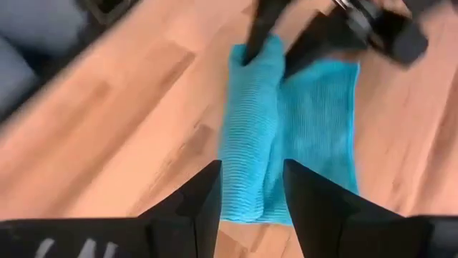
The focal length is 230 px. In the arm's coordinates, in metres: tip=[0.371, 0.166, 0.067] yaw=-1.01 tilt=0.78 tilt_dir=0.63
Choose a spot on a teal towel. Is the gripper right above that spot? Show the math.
Teal towel: pixel (288, 117)
Spot straight below the gripper: (251, 187)
Error right in the picture ≈ 0.033 m
Error up in the picture ≈ 0.064 m
Picture right, in the arm's axes = (cos(yaw), sin(yaw)) = (cos(-1.01), sin(-1.01)) = (0.532, -0.847)
Picture up, in the arm's axes = (-sin(yaw), cos(yaw)) = (0.847, 0.532)
Move = error right × picture right + error up × picture up = 0.033 × (0.532, -0.847) + 0.064 × (0.847, 0.532) = (0.072, 0.006) m
Target = tip + move = (0.371, 0.166) + (0.072, 0.006) = (0.443, 0.172) m
Length of the move = √(0.072² + 0.006²) = 0.072 m
Lined up (within 0.02 m)? 0.072 ≥ 0.02, so no
